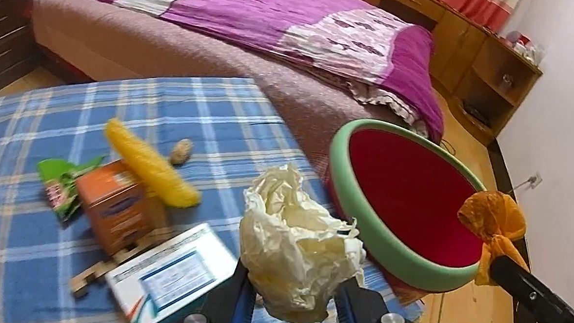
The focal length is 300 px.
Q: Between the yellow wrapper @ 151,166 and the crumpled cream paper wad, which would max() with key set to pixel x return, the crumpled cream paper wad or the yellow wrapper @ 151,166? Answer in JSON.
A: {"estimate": "the crumpled cream paper wad"}
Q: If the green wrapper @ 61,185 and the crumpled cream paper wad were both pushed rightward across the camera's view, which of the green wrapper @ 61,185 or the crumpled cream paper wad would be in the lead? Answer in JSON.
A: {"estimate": "the crumpled cream paper wad"}
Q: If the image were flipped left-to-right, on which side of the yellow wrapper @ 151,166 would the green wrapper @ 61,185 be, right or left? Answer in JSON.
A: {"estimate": "right"}
